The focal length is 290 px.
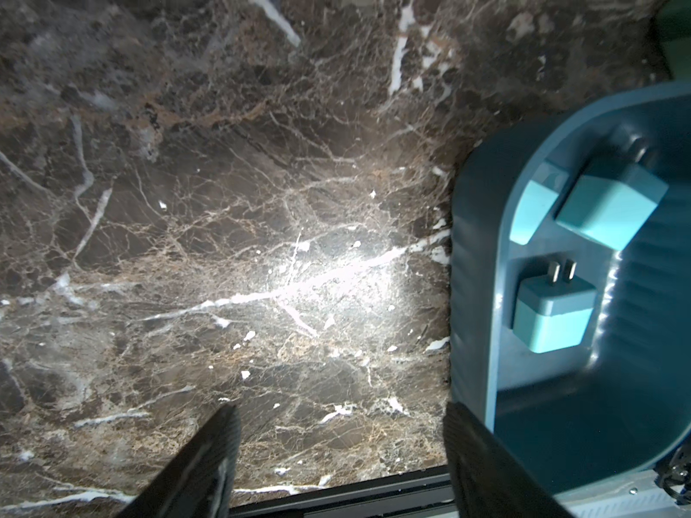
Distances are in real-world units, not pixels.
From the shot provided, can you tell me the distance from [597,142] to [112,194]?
287 millimetres

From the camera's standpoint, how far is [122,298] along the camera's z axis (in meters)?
0.170

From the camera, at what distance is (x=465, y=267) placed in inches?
6.66

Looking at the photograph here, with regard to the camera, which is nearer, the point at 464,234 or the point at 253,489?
the point at 464,234

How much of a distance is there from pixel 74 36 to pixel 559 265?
29.5cm

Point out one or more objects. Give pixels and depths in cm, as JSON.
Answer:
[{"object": "marble table", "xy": [153, 224], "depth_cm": 15.9}]

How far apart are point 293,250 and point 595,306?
0.246 m

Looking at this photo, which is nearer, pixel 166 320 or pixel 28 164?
pixel 28 164

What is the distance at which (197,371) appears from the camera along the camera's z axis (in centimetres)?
19.7

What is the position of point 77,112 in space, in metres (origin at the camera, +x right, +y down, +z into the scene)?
(-0.129, -0.066, 0.135)

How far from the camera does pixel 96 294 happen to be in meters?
0.166

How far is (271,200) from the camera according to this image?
16.7 centimetres

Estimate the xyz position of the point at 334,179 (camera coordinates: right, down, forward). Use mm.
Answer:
(-7, -44, 169)

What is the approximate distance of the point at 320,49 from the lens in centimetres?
14.5

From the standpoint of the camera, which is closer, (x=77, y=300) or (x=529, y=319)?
(x=77, y=300)

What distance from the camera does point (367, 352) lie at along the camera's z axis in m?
0.218

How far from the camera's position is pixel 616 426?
0.774 ft

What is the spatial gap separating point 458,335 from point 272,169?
15.5 centimetres
